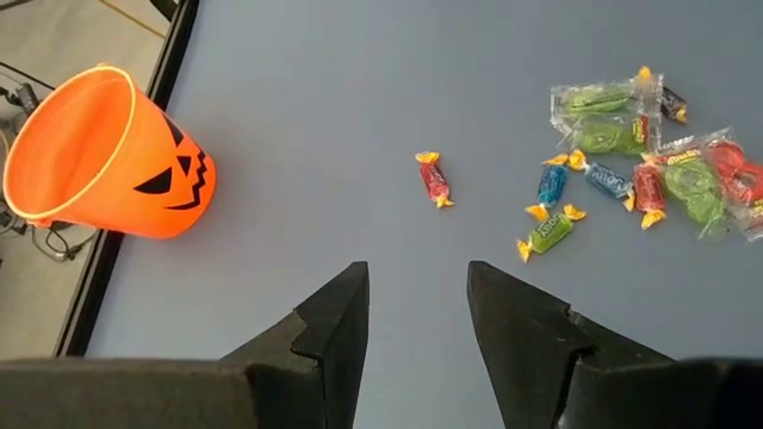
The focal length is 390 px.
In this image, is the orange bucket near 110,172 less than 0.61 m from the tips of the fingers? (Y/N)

Y.

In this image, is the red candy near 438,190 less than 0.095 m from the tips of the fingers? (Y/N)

N.

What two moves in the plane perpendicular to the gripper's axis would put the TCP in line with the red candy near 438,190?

Right by 0.033 m, down by 0.030 m.

